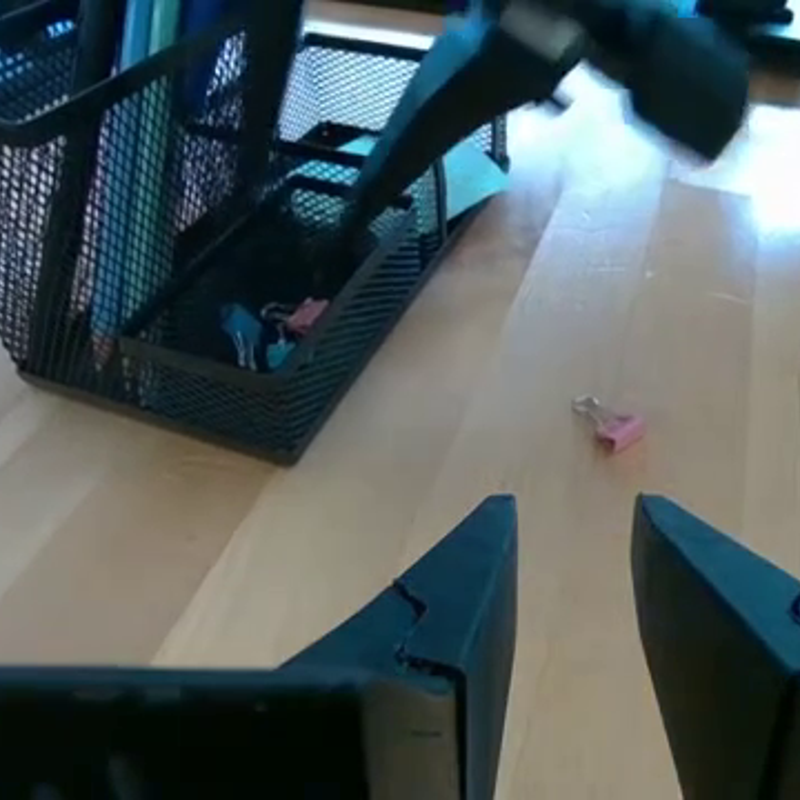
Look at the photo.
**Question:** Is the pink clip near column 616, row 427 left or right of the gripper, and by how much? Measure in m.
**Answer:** right: 0.026 metres

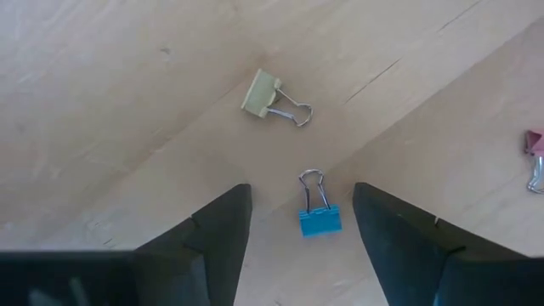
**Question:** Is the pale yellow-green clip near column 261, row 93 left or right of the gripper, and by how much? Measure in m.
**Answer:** left: 0.014 metres

